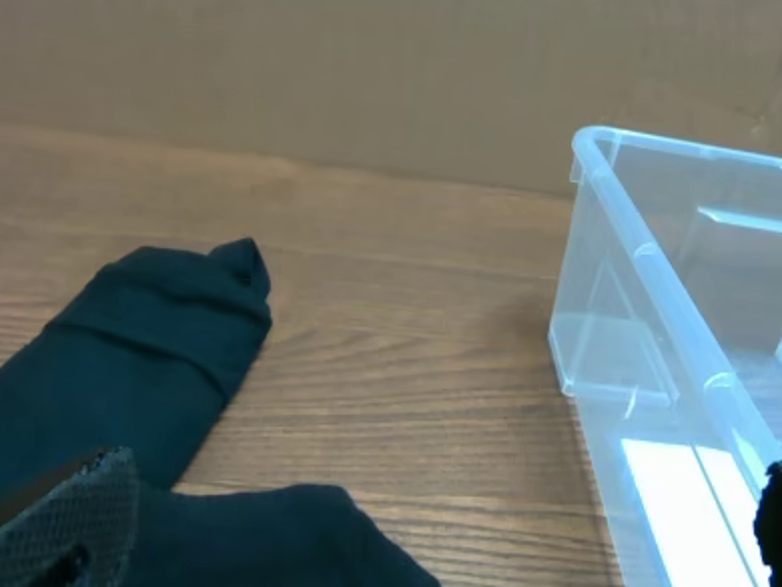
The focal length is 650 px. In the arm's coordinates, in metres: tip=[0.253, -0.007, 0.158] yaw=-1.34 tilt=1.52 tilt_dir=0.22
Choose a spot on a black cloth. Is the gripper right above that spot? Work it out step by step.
Black cloth: at (125, 379)
Where the gripper would land: below the image
Gap right in the image ≈ -0.115 m
Gap up in the image ≈ 0.152 m
Image right, in the arm's axes = (cos(yaw), sin(yaw)) = (cos(-1.34), sin(-1.34)) = (0.229, -0.973)
Image up, in the arm's axes = (-sin(yaw), cos(yaw)) = (0.973, 0.229)
Move = gap right × image right + gap up × image up = -0.115 × (0.229, -0.973) + 0.152 × (0.973, 0.229) = (0.122, 0.147) m
Goal = tip + move = (0.253, -0.007) + (0.122, 0.147) = (0.375, 0.140) m
Distance to move = √(0.122² + 0.147²) = 0.191 m
Lined up (within 0.02 m)? 0.191 ≥ 0.02, so no
